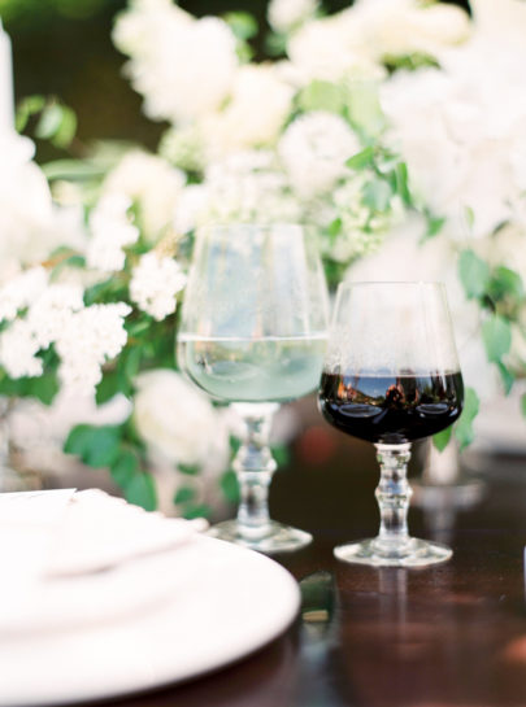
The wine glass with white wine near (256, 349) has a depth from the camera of 78.8 centimetres.
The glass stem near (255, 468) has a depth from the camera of 82.4 centimetres.
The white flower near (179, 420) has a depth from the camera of 90.9 centimetres.
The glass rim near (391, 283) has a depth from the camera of 72.7 centimetres.
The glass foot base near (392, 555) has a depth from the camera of 73.6 centimetres.
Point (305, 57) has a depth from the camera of 92.4 centimetres.
